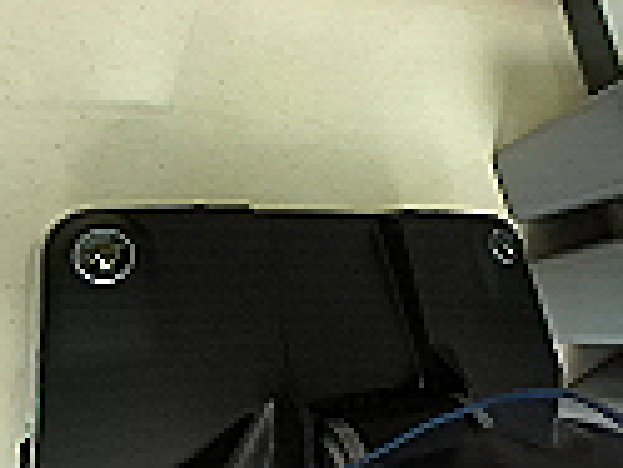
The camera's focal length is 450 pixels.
The estimated depth of the spot at pixel x=17, y=256 from the camera is 27 inches.
The spot at pixel x=555, y=156 appears at a camera distance of 40 inches.
In this image, the depth of the spot at pixel x=356, y=271 is roughly 24 inches.
In the comparison between the spot at pixel x=515, y=87 and the spot at pixel x=366, y=221, the closer to the camera is the spot at pixel x=366, y=221.
From the look of it, the spot at pixel x=92, y=351 is 17 inches from the camera.
From where the picture was taken, the spot at pixel x=376, y=311 is about 23 inches away.
